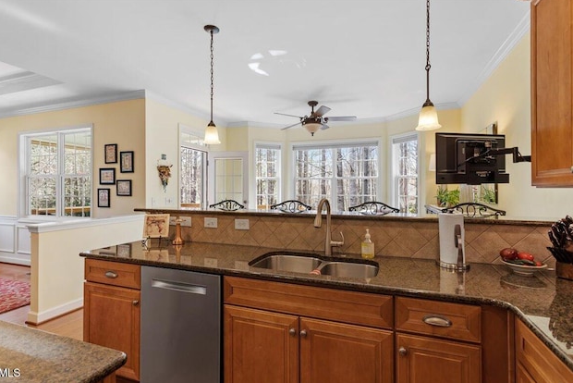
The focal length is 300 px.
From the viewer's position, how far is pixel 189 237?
2.49m

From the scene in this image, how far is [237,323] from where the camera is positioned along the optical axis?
1.61 metres

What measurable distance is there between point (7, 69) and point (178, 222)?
3.84 metres

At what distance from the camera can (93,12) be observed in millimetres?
2462

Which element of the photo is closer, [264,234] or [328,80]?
[264,234]

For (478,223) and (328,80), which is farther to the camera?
(328,80)

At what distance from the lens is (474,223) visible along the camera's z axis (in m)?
1.75

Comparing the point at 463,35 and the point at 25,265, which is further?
the point at 25,265

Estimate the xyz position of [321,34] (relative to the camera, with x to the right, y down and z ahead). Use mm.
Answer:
(332, -1500, 2857)

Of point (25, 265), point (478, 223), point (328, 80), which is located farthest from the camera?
point (25, 265)

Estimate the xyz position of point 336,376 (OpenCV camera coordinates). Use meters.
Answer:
(0.24, 0.88, 1.42)

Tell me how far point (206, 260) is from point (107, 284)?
0.72m

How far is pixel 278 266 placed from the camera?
81.2 inches

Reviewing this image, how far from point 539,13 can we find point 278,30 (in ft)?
6.40

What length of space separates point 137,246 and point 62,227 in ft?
5.53

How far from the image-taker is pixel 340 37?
2.92 m

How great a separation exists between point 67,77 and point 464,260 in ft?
15.5

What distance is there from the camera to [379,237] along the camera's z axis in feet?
6.40

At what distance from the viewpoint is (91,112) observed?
4624 mm

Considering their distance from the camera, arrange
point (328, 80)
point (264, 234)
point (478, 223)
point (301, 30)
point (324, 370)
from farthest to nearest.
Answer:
point (328, 80), point (301, 30), point (264, 234), point (478, 223), point (324, 370)

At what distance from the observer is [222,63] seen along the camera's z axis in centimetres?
350

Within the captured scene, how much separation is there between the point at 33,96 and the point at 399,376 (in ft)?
19.5

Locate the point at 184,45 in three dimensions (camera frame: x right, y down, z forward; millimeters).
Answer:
(-1051, -1497, 3060)
